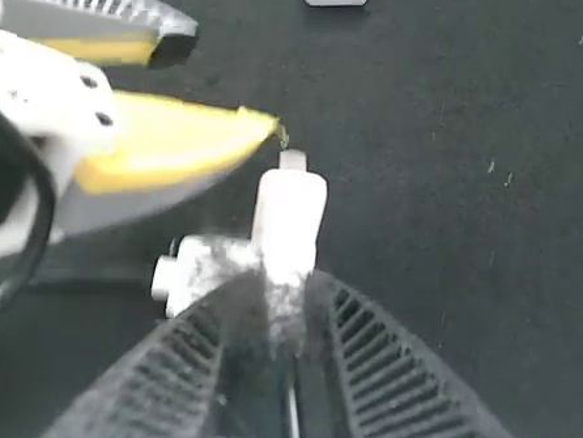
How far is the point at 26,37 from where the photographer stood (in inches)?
5.75

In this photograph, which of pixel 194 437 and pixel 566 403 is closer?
pixel 194 437

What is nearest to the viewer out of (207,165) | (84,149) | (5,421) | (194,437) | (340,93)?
(194,437)

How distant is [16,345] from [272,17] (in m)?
0.162

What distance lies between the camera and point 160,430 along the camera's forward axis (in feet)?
0.284

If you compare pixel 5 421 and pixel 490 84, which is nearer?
pixel 5 421

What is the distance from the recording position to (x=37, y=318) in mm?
220

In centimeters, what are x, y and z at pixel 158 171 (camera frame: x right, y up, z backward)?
(-2.8, 1.0, -12.8)

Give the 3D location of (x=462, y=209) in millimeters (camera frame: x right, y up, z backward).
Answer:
(70, 4, -239)

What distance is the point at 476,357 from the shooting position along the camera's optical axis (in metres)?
0.225

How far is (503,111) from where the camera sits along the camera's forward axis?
25.1 cm

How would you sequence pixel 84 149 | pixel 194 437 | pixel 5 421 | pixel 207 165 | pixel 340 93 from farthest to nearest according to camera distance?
1. pixel 340 93
2. pixel 5 421
3. pixel 207 165
4. pixel 84 149
5. pixel 194 437

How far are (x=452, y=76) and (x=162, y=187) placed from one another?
6.52 inches

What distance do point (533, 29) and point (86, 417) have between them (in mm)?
250

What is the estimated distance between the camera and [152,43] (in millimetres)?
168

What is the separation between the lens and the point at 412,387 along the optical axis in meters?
0.094

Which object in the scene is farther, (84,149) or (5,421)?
(5,421)

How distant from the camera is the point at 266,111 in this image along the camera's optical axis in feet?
0.797

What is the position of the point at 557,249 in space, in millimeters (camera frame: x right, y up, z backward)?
(108, -12, -238)

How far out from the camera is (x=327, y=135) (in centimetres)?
24.2

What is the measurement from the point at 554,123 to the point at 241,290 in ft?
0.617

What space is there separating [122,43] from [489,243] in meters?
0.157

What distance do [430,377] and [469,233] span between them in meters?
0.152
